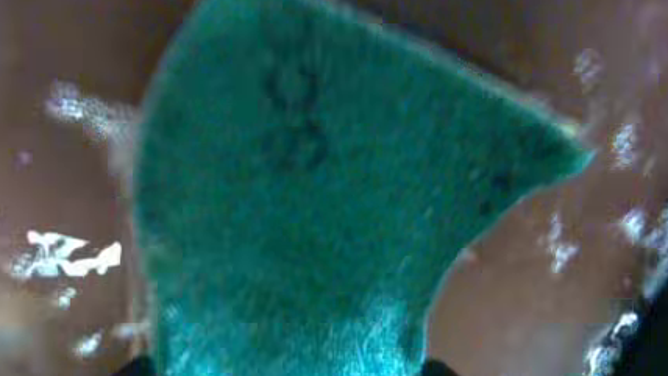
lens-to-pixel (55,27) distance (millimetres): 93
range to pixel (426,292) (millimetres): 119
camera depth of pixel (5,195) (millimetres): 100
pixel (10,308) range from camera (millimetres): 106
pixel (80,167) distance from pixel (55,27) (millimetres): 28
pixel (80,167) z-depth (millimetres): 101
pixel (5,195) to pixel (611,134) straight line (millimetres): 130
pixel (10,308) to pixel (426,292) straight line (millimetres): 95
